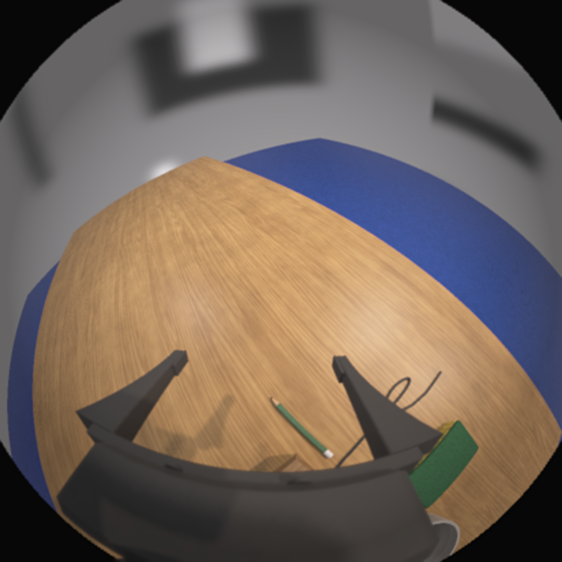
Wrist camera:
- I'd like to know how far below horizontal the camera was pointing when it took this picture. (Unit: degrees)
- 50°
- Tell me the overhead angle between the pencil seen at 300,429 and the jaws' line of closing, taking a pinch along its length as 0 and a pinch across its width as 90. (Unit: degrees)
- 49°
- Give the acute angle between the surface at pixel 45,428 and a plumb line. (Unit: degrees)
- 90°
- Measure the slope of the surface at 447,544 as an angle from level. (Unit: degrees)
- 89°
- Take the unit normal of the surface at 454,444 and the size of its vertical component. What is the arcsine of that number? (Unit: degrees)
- 90°
